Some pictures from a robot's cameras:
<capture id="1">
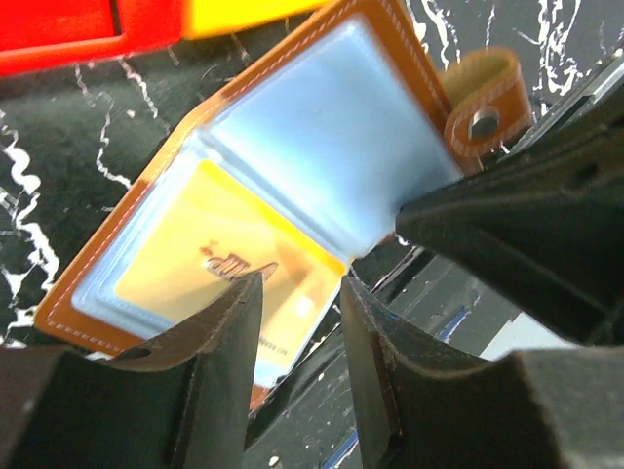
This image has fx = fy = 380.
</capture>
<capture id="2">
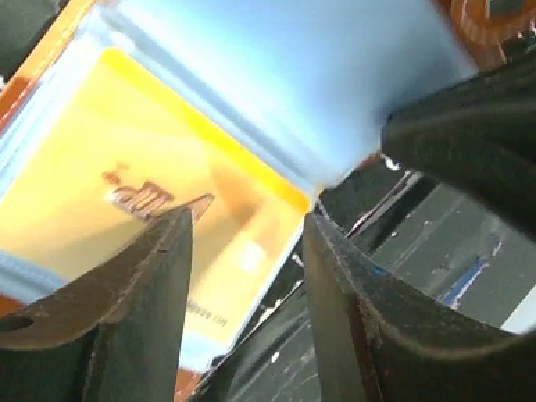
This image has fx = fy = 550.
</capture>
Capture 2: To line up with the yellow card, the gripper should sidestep left.
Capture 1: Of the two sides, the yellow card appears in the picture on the left.
